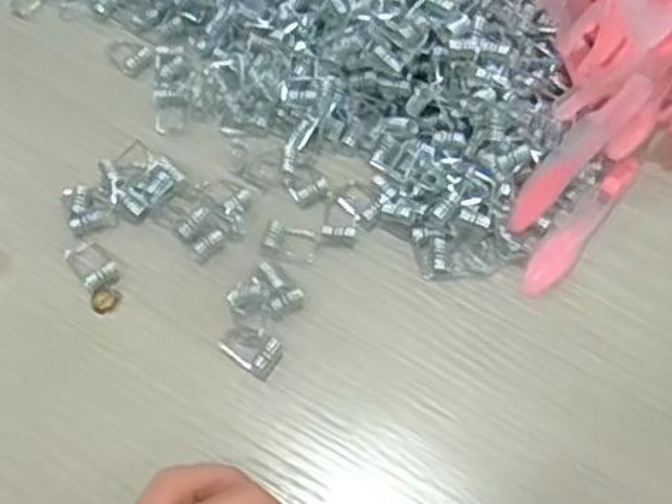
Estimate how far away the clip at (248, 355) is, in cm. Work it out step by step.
Endpoints: (227, 330), (276, 365)
True size ≈ 2.3 cm
Size in pixels = √((276 − 227)² + (365 − 330)²) = 60 px
Focal length ≈ 870 px
Distance from the camera = focal length × true size / size in pixels = 870 × 2.3 / 60 = 33.3 cm
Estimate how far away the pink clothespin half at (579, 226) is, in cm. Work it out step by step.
Endpoints: (626, 157), (529, 295)
True size ≈ 6.8 cm
Size in pixels = √((626 − 529)² + (295 − 157)²) = 169 px
Distance from the camera = focal length × true size / size in pixels = 870 × 6.8 / 169 = 35.0 cm
